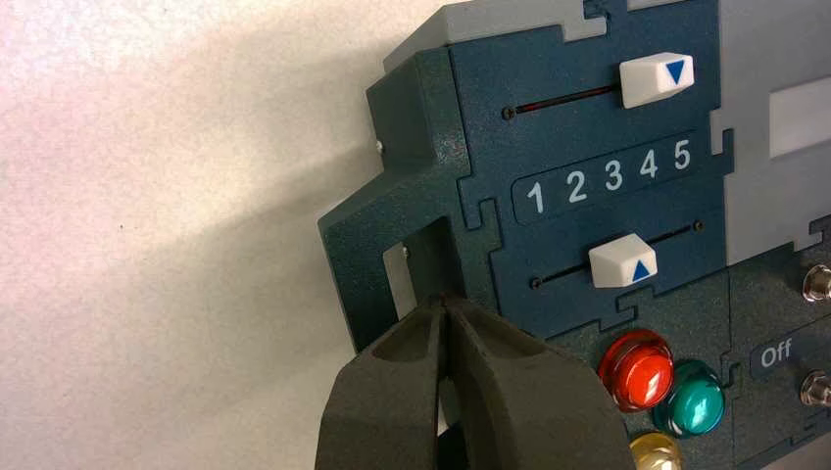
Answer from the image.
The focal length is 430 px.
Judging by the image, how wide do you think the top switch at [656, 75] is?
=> 1.4 centimeters.
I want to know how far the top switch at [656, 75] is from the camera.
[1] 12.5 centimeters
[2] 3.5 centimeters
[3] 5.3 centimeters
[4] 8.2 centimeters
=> [1] 12.5 centimeters
